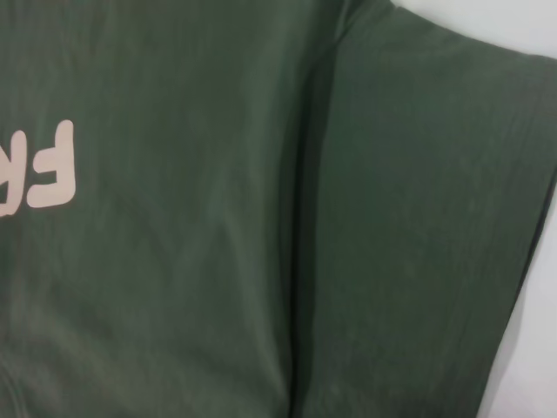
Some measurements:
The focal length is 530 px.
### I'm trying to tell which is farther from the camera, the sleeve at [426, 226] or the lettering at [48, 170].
The lettering

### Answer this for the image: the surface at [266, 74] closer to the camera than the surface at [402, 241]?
No

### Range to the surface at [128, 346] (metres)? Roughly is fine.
~0.26m

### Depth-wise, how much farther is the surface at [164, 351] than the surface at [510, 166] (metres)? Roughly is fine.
~0.04m

